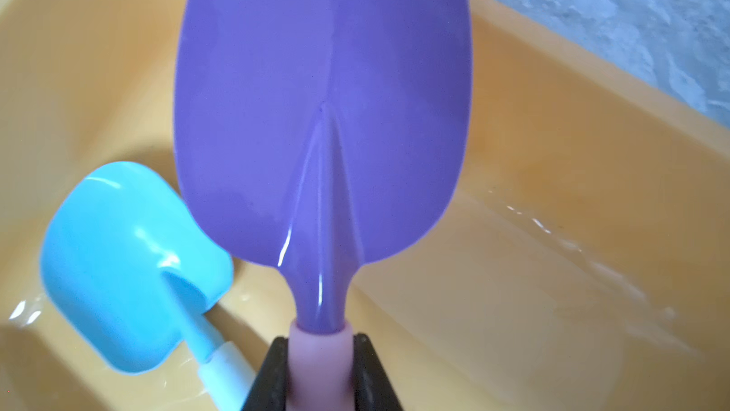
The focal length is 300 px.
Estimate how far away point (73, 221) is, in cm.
13.7
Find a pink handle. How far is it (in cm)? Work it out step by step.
Location: (320, 398)
Edges: (288, 389), (352, 388)
Size in pixels = sqrt((352 - 288)^2 + (389 - 388)^2) = 64 px
Physical size ≈ 1.6 cm
Distance = focal length * physical size / size in pixels = 300 * 1.6 / 64 = 7.5 cm
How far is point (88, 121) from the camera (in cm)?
12.8
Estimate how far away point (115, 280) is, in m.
0.142
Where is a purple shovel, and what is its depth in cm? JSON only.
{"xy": [323, 86], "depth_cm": 6.6}
